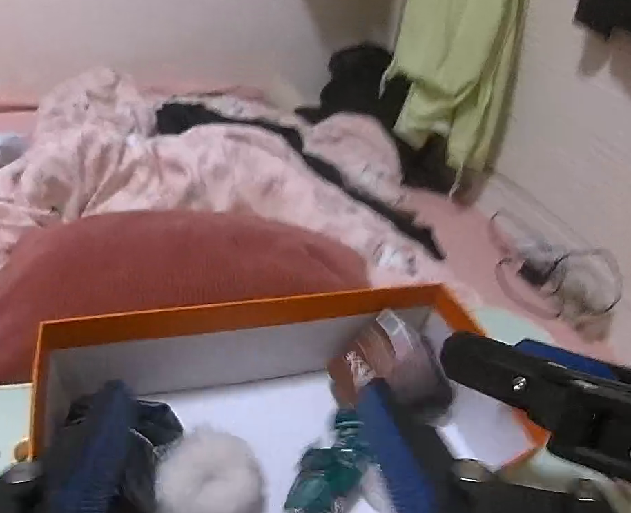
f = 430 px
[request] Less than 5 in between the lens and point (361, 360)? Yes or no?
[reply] no
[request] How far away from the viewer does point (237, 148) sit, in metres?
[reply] 0.590 m
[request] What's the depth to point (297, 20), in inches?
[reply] 47.1 in
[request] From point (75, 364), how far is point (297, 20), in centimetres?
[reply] 129.4 cm
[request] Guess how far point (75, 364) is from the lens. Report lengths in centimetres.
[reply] 18.2 cm
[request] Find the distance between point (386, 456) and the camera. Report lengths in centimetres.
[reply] 9.2 cm
